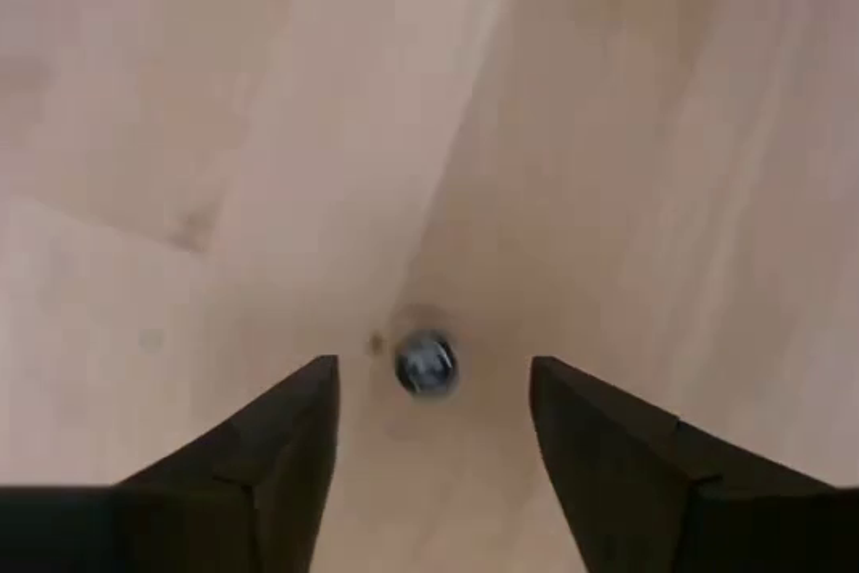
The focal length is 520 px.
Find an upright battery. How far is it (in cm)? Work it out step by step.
Position in the image: (427, 363)
Edge pixels: (425, 329), (425, 397)
Apparent size = 397 - 329 = 68 px
Real size ≈ 1.6 cm
Distance from the camera = focal length · real size / apparent size = 520 · 1.6 / 68 = 12.2 cm
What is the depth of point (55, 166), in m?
0.12
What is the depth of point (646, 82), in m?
0.12
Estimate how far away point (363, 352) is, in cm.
12.2
